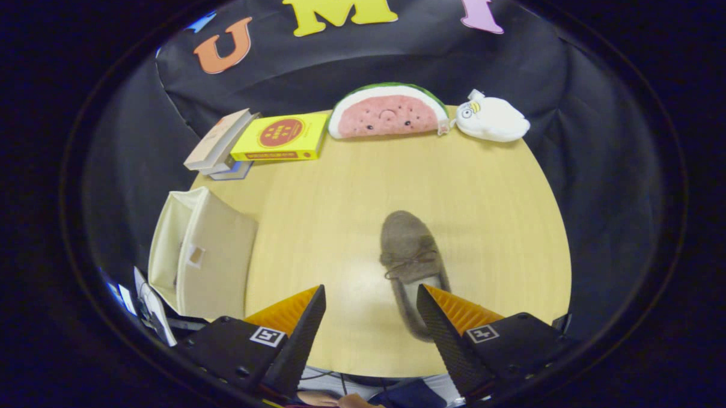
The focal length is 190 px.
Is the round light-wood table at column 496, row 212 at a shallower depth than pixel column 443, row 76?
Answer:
yes
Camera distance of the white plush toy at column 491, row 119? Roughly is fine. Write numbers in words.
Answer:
thirty-three centimetres
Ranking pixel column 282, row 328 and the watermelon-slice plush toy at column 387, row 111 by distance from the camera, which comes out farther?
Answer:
the watermelon-slice plush toy at column 387, row 111
